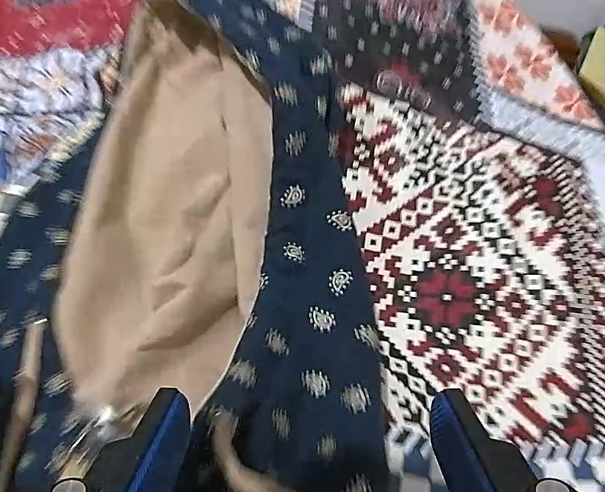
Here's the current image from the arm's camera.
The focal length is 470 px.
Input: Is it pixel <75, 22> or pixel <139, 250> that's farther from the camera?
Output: Pixel <75, 22>
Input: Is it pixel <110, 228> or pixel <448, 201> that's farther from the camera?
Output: Pixel <448, 201>
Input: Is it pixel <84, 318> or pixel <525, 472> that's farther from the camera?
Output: Pixel <84, 318>
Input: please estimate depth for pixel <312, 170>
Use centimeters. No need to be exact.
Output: 21 cm
